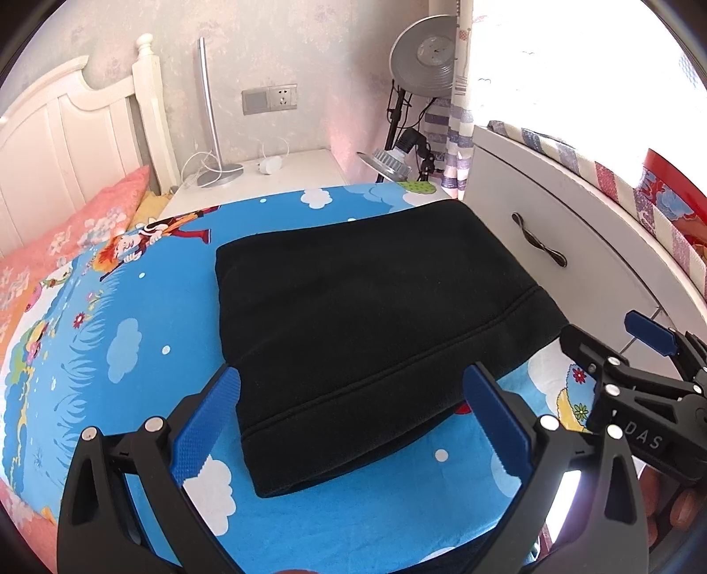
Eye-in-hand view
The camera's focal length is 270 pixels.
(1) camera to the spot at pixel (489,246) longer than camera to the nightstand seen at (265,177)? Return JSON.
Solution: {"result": false}
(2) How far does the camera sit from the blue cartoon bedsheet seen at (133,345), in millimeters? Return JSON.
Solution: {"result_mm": 265}
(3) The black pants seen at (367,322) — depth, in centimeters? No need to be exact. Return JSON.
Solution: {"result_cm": 23}
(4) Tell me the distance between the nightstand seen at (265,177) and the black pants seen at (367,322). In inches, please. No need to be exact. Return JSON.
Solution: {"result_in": 24}
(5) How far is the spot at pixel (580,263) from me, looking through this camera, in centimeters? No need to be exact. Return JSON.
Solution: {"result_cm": 26}
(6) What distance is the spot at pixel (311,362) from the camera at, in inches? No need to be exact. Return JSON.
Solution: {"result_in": 8}
